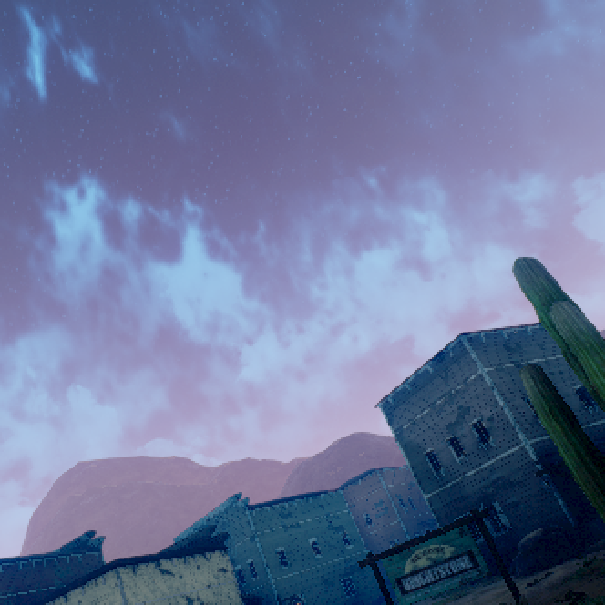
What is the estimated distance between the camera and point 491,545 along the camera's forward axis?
1367 cm

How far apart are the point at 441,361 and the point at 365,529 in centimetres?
4461

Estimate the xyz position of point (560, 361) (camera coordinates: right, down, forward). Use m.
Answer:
(13.92, 3.51, 34.33)

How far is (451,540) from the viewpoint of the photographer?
14053 mm

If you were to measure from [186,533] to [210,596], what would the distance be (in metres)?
24.2

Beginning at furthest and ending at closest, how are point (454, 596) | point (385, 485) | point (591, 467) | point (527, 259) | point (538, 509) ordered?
point (385, 485) → point (538, 509) → point (454, 596) → point (527, 259) → point (591, 467)

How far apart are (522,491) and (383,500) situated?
42705 mm

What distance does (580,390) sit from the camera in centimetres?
3385

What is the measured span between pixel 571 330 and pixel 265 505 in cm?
4966

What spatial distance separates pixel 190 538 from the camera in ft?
129

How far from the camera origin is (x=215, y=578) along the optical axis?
3598cm

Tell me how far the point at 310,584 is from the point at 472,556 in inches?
1626

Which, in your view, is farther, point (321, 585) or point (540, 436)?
point (321, 585)

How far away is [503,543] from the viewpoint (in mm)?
30453

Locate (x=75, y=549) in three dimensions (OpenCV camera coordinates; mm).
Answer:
(-18316, 20004, 43788)

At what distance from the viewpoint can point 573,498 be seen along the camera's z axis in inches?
1114

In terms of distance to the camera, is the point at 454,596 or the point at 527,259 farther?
the point at 454,596

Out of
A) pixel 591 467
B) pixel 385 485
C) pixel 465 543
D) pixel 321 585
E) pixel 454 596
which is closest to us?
pixel 591 467

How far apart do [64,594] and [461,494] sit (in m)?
23.0

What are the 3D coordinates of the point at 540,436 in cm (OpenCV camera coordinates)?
(1129, 672, 2988)

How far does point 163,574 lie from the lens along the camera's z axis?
106ft

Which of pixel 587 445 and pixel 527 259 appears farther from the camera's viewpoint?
pixel 527 259

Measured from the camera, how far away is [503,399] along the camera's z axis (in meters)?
30.3
